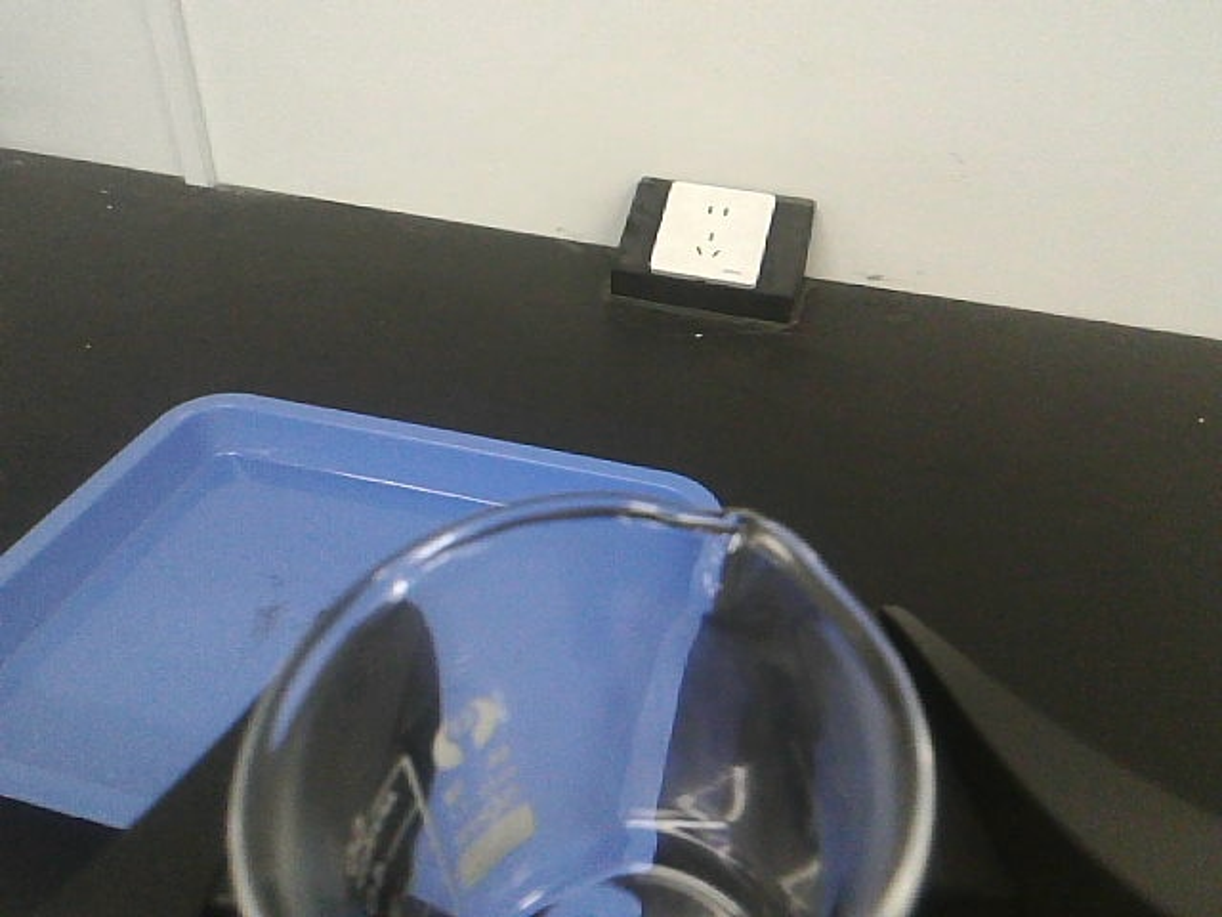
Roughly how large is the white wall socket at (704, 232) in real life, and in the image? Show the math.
Actual size ≈ 8.6 cm
Endpoints: (659, 225), (767, 242)
Size in pixels = √((767 − 659)² + (242 − 225)²) = 109 px
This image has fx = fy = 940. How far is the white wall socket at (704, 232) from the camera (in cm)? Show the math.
Depth = focal length × actual size / size in pixels = 940 × 8.6 / 109 = 74.2 cm
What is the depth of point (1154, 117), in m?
0.67
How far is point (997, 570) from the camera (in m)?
0.52
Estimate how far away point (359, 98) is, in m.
0.83
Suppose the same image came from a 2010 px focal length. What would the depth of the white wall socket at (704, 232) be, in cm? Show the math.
Depth = focal length × actual size / size in pixels = 2010 × 8.6 / 109 = 158.6 cm
